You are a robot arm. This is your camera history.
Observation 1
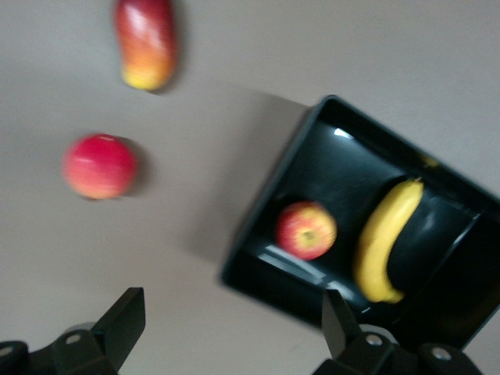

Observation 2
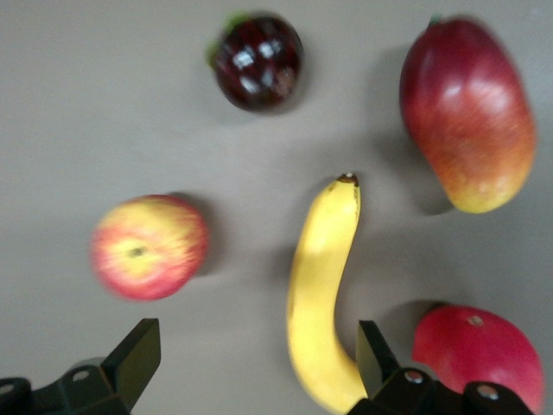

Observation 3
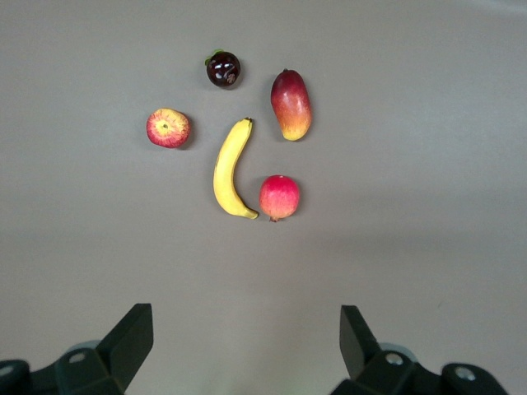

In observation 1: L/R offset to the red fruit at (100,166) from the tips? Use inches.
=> 6.4 inches to the left
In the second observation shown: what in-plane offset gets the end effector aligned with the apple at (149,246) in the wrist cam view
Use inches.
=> 2.9 inches to the left and 1.4 inches up
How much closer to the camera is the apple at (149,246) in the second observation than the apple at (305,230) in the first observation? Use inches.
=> 6.1 inches
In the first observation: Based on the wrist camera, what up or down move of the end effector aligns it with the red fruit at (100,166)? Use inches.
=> 2.9 inches up
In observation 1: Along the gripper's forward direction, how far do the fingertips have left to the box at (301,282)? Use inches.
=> around 11.6 inches
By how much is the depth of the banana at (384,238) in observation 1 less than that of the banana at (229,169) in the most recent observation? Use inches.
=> 7.5 inches
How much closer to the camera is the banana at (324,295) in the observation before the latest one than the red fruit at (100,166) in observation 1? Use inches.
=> 4.3 inches
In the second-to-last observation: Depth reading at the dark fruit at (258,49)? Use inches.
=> around 8.0 inches
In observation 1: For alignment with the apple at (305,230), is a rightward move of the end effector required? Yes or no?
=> yes
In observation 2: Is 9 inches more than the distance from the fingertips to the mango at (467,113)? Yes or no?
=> yes
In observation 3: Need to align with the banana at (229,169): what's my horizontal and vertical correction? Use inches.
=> 2.3 inches to the left and 3.3 inches up
